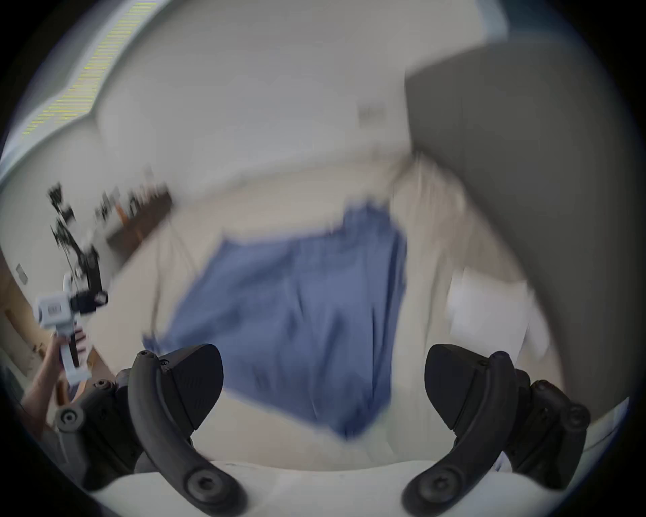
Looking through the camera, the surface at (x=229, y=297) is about 472 millimetres away.
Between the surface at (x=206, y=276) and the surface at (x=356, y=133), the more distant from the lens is the surface at (x=356, y=133).
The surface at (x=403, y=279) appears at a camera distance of 382 millimetres.
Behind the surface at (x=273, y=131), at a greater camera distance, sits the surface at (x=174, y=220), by 171 millimetres.
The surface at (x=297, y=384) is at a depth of 275 millimetres.
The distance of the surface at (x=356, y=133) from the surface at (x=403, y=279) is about 1139 millimetres.
